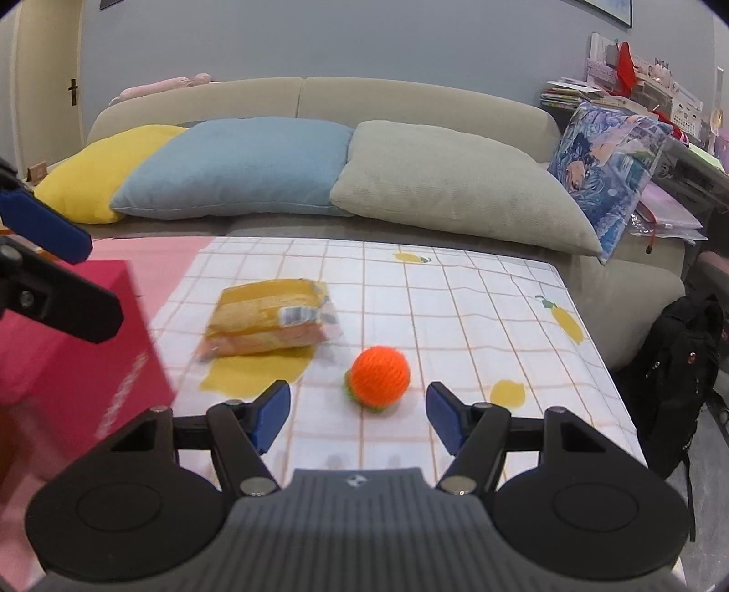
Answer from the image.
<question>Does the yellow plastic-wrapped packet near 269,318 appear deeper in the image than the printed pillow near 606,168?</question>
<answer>no</answer>
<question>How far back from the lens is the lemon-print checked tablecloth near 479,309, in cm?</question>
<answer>about 35.7 cm</answer>
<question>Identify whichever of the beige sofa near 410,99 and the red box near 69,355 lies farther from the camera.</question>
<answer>the beige sofa</answer>
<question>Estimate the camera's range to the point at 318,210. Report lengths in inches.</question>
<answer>about 20.1 in</answer>
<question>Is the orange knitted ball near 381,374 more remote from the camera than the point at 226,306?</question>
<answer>no</answer>
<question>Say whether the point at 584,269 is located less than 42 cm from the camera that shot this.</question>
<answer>no</answer>
